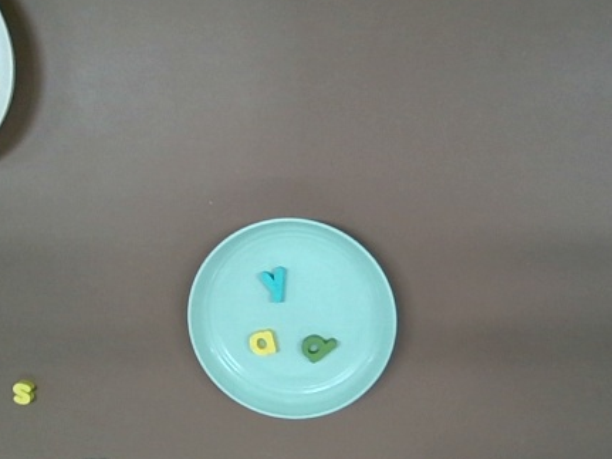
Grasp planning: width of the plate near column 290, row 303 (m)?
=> About 0.198 m, judging by the image.
